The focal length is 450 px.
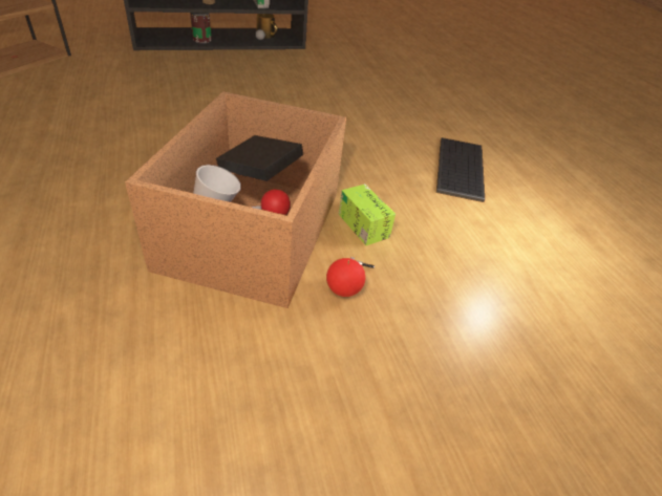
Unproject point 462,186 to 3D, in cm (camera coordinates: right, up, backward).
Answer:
(35.9, 17.0, -123.7)

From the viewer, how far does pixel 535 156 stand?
1.432 meters

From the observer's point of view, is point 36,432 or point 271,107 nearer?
point 36,432

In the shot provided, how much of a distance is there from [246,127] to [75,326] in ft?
1.898

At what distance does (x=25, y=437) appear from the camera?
26.02 inches

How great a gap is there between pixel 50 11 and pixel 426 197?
189.4 cm

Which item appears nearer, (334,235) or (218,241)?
(218,241)

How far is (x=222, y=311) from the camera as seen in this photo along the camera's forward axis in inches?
34.01

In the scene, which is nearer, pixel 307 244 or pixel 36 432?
pixel 36 432

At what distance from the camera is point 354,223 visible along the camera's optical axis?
41.79 inches

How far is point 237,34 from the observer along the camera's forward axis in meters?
1.947

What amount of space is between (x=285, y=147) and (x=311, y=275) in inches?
10.78

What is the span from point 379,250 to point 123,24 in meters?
1.655

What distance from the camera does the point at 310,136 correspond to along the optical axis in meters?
1.069

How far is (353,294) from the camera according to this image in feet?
2.929

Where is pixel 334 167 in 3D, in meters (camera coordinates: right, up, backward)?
(0.007, 0.184, -1.027)

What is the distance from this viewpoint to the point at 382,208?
1031 millimetres
